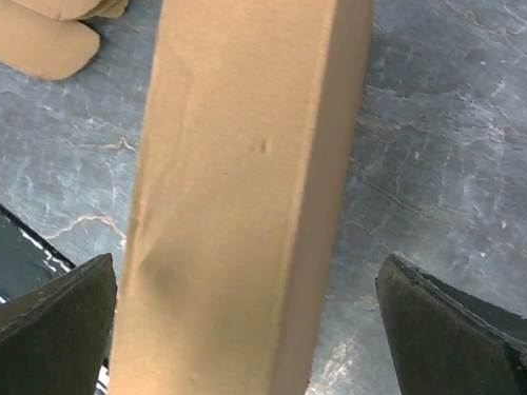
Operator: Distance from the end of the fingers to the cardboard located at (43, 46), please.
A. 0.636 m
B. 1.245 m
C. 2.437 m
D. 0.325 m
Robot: D
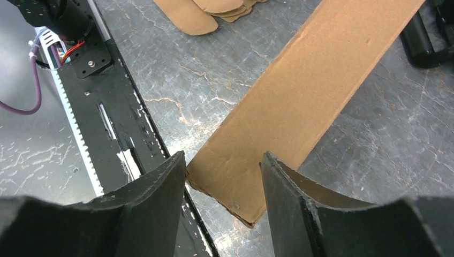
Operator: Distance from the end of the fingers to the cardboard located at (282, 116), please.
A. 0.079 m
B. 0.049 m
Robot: B
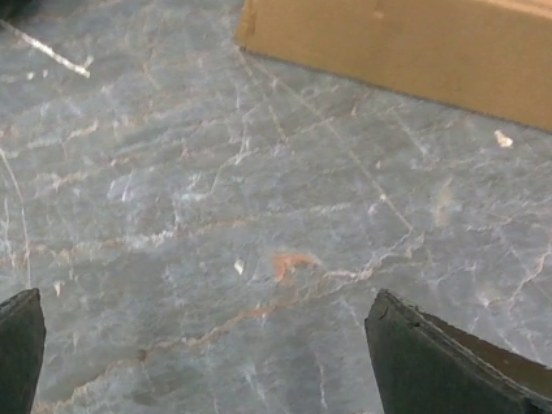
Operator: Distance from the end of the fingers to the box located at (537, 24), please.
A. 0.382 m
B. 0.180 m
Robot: B
